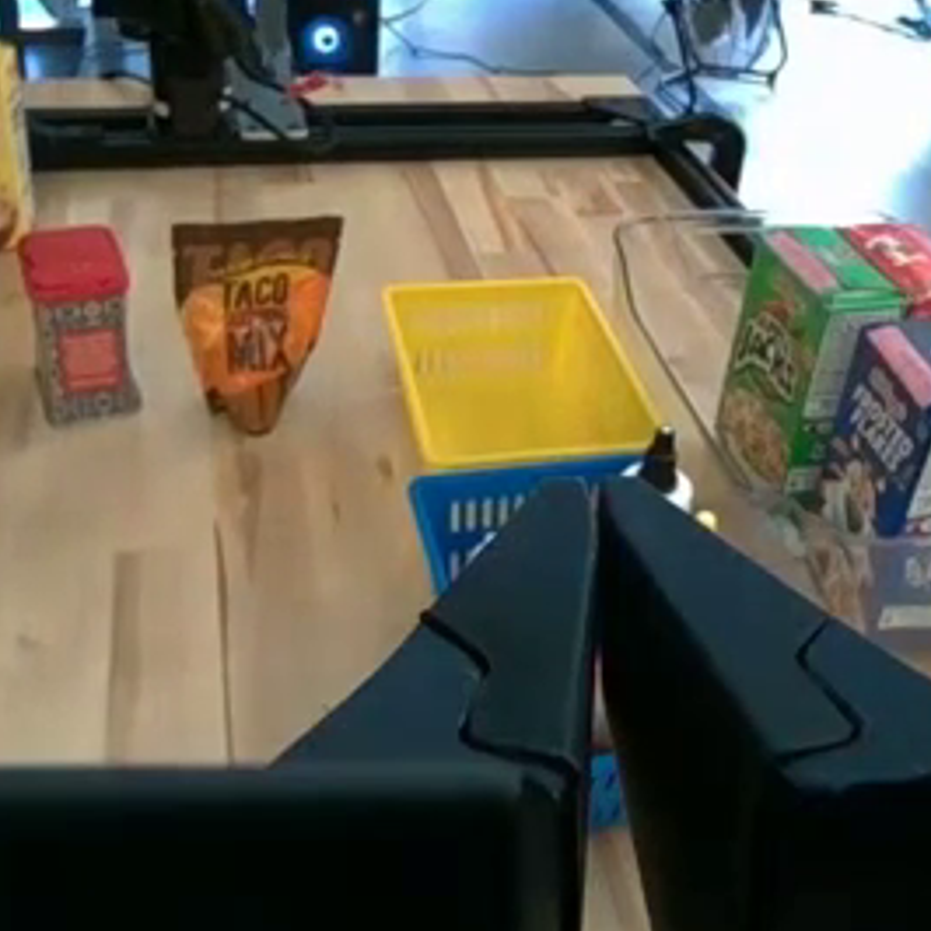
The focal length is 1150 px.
Can I get the width of the taco mix packet at column 253, row 267 in inches? Digits only. 2.6
What's the range from the camera to the green carton at column 820, row 295 in inches? Digits only. 19.6
Next, the distance between the green carton at column 820, row 295 and the yellow basket at column 519, row 379. In inches, please. Digits only. 7.5
Please tell me the depth of the yellow basket at column 519, row 379 as seen from the camera. In inches, please. Digits only. 24.9
